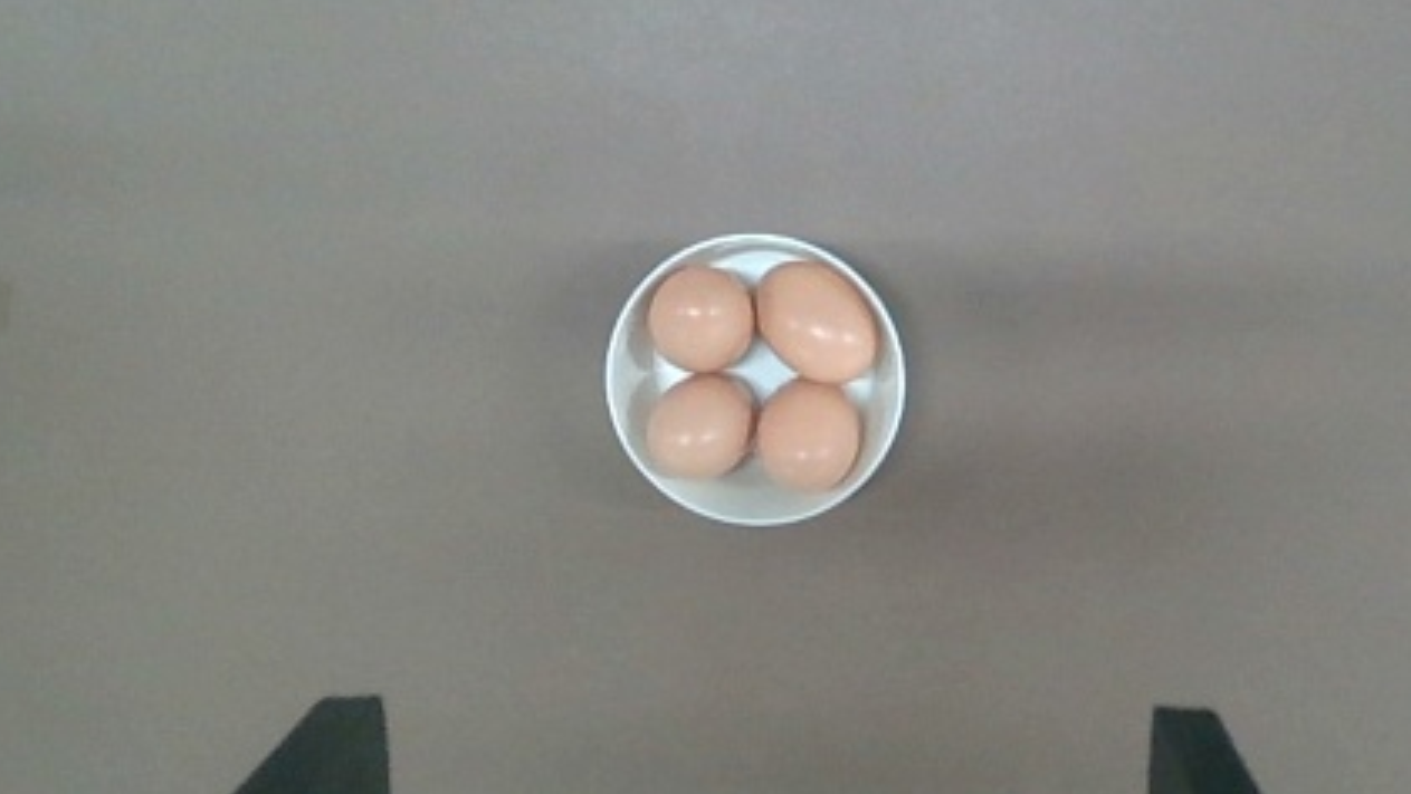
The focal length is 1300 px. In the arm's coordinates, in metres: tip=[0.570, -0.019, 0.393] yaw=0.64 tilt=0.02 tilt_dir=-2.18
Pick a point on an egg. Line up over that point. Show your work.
Egg: at (816, 319)
Spot straight below the gripper: (849, 307)
Gap right in the image ≈ -0.012 m
Gap up in the image ≈ -0.005 m
Image right, in the arm's axes = (cos(yaw), sin(yaw)) = (cos(0.64), sin(0.64)) = (0.802, 0.597)
Image up, in the arm's axes = (-sin(yaw), cos(yaw)) = (-0.597, 0.802)
Move = gap right × image right + gap up × image up = -0.012 × (0.802, 0.597) + (-0.005) × (-0.597, 0.802) = (-0.007, -0.011) m
Target = tip + move = (0.570, -0.019) + (-0.007, -0.011) = (0.563, -0.030) m
Length of the move = √((-0.007)² + (-0.011)²) = 0.013 m
Lined up before the move (within 0.02 m)? 0.013 < 0.02, so yes
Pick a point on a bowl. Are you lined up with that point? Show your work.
Bowl: at (749, 497)
Spot straight below the gripper: (849, 307)
Gap right in the image ≈ -0.042 m
Gap up in the image ≈ -0.081 m
Image right, in the arm's axes = (cos(yaw), sin(yaw)) = (cos(0.64), sin(0.64)) = (0.802, 0.597)
Image up, in the arm's axes = (-sin(yaw), cos(yaw)) = (-0.597, 0.802)
Move = gap right × image right + gap up × image up = -0.042 × (0.802, 0.597) + (-0.081) × (-0.597, 0.802) = (0.015, -0.090) m
Target = tip + move = (0.570, -0.019) + (0.015, -0.090) = (0.585, -0.109) m
Length of the move = √(0.015² + (-0.090)²) = 0.091 m
Lined up (within 0.02 m)? 0.091 ≥ 0.02, so no
